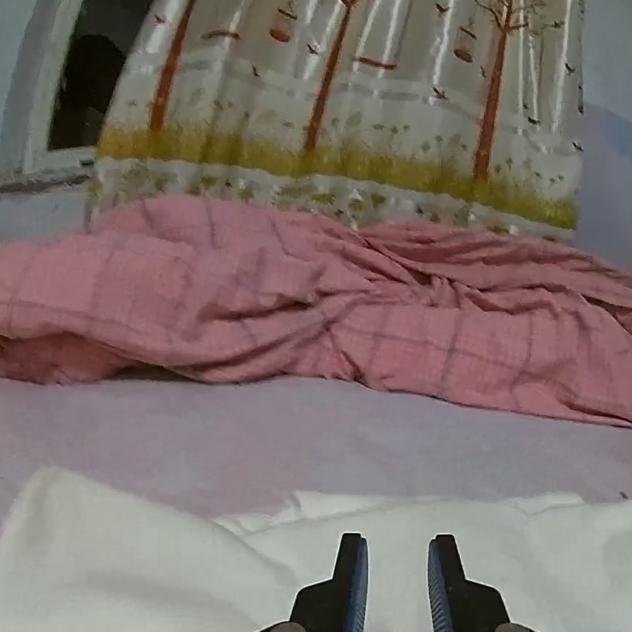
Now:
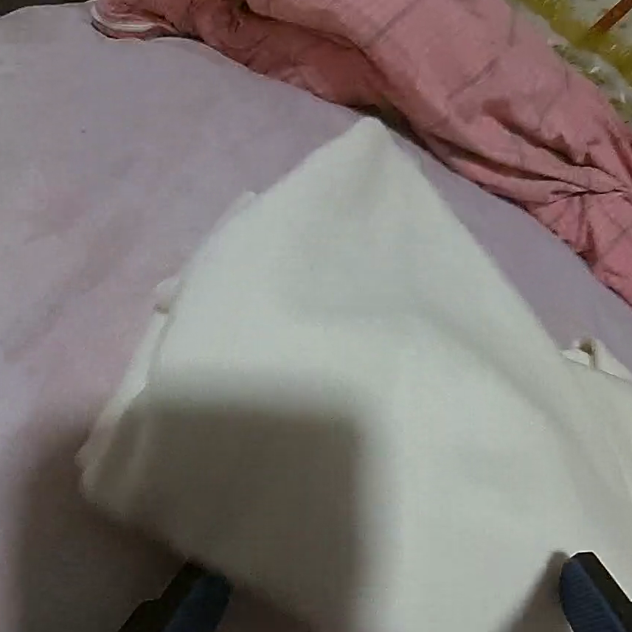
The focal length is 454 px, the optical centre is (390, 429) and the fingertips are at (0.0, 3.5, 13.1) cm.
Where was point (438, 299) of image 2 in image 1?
[95, 569]
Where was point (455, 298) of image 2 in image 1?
[108, 560]
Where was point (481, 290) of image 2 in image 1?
[131, 541]
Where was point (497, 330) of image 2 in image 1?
[144, 563]
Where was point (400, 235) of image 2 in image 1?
[67, 541]
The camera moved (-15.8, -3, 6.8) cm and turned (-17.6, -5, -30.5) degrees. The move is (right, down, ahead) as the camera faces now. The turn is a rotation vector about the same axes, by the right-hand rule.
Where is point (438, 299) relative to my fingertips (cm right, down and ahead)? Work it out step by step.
Match in image 1: (95, 569)
Lens distortion: too large to triangulate
Depth ≈ 14.2 cm
Right of the camera ≈ 1.6 cm
Down from the camera ≈ -4.2 cm
Offset = (right, down, depth) - fingertips = (1.6, -4.2, 14.2) - (0.0, 3.5, 13.1) = (1.6, -7.7, 1.1) cm
Between the fingers? no
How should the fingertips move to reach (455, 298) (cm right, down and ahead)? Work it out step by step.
Match in image 1: (108, 560)
Lens distortion: too large to triangulate
Depth ≈ 14.9 cm
Right of the camera ≈ 2.2 cm
Down from the camera ≈ -4.5 cm
Offset = (right, down, depth) - fingertips = (2.2, -4.5, 14.9) - (0.0, 3.5, 13.1) = (2.2, -8.0, 1.8) cm
Between the fingers? no
